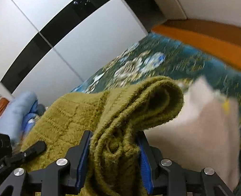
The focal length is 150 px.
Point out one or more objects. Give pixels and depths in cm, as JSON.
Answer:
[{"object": "sweater", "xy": [133, 104], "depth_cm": 9.8}, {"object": "blue quilt", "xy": [19, 114], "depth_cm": 117.7}]

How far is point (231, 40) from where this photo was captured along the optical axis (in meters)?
1.24

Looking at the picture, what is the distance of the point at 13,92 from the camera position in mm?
1839

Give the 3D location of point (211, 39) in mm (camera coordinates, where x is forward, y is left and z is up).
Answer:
(684, -533, 331)

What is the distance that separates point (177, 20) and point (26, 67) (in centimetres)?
300.4

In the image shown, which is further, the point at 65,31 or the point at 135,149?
the point at 65,31

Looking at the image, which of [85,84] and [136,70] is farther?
[85,84]

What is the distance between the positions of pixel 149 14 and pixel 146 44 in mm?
2344

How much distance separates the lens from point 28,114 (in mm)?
1347

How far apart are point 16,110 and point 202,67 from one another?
5.056 ft

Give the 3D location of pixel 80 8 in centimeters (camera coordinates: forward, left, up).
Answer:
(148.1, 46.4, 107.3)

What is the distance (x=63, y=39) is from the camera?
162.7cm

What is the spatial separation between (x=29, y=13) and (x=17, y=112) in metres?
1.24

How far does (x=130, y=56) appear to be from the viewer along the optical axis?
1273 millimetres

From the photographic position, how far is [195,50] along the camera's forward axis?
28.52 inches

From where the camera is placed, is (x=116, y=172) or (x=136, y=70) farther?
(x=136, y=70)

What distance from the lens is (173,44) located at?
0.94 metres

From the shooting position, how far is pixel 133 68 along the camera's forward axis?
1063mm
